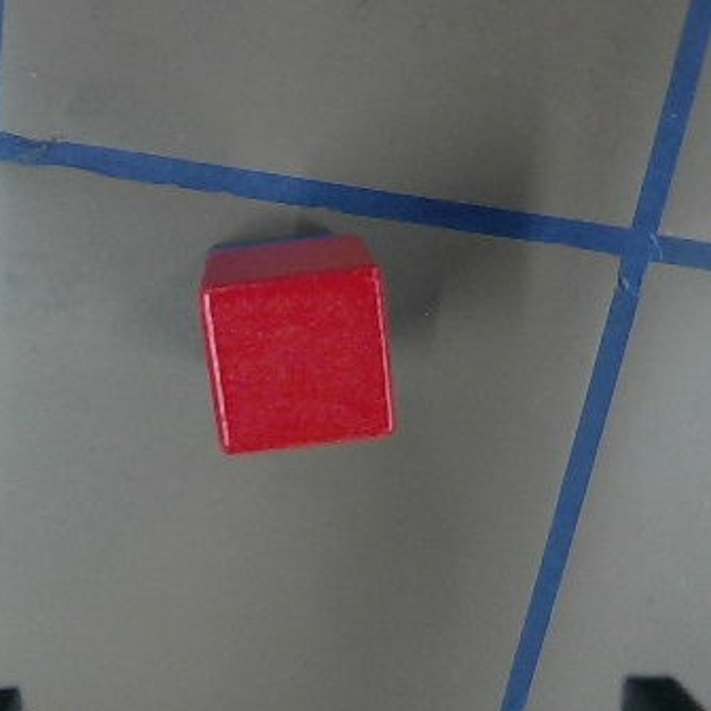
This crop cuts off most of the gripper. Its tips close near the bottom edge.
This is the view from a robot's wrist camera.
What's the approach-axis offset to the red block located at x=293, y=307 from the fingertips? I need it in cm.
~11.0 centimeters

